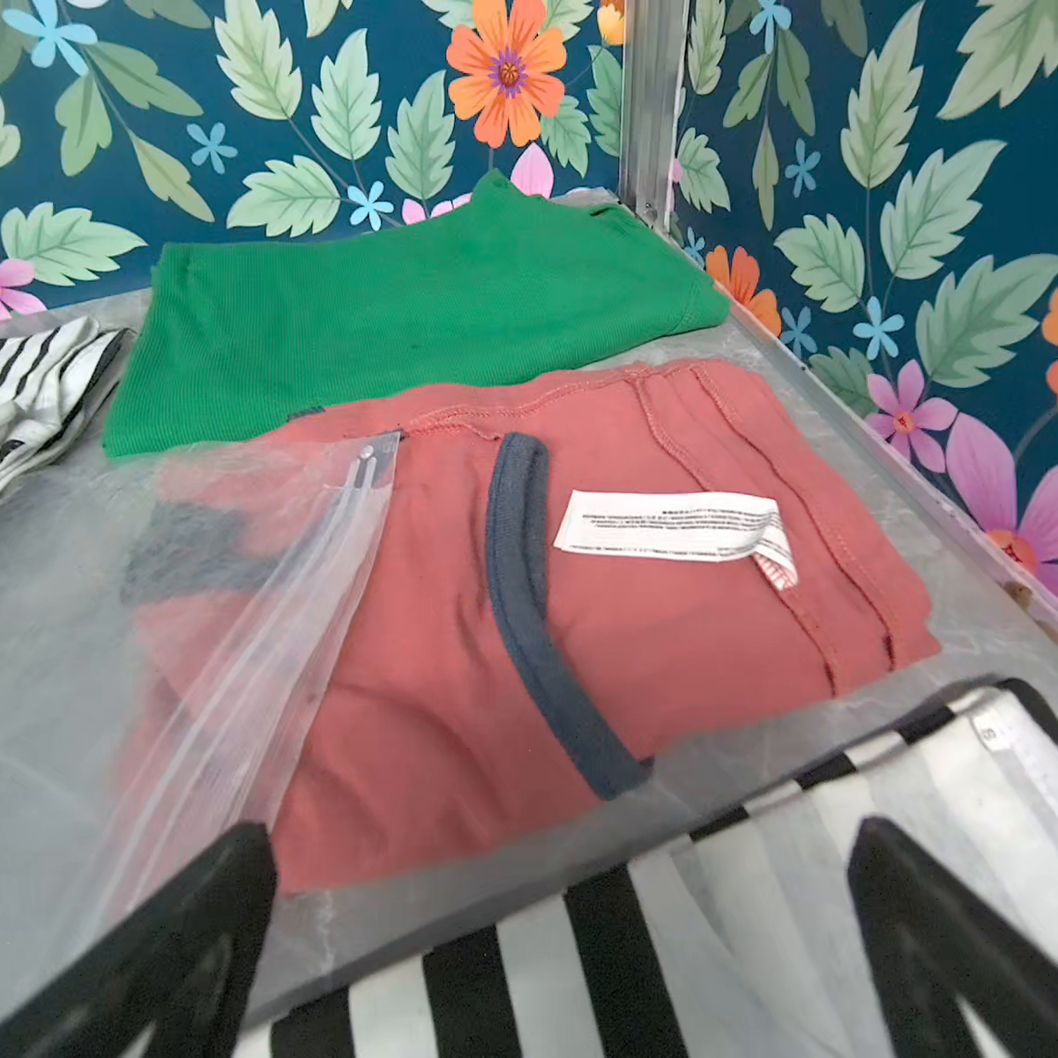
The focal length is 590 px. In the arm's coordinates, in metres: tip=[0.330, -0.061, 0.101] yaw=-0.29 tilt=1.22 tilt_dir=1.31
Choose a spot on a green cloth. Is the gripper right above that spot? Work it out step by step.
Green cloth: pixel (515, 288)
Where the gripper would land: (564, 957)
Error right in the picture ≈ -0.020 m
Error up in the picture ≈ 0.285 m
Picture right, in the arm's axes = (cos(yaw), sin(yaw)) = (cos(-0.29), sin(-0.29)) = (0.958, -0.286)
Picture up, in the arm's axes = (-sin(yaw), cos(yaw)) = (0.286, 0.958)
Move = error right × picture right + error up × picture up = -0.020 × (0.958, -0.286) + 0.285 × (0.286, 0.958) = (0.062, 0.279) m
Goal = tip + move = (0.330, -0.061) + (0.062, 0.279) = (0.392, 0.218) m
Distance to move = √(0.062² + 0.279²) = 0.286 m
Lined up (within 0.02 m)? 0.286 ≥ 0.02, so no
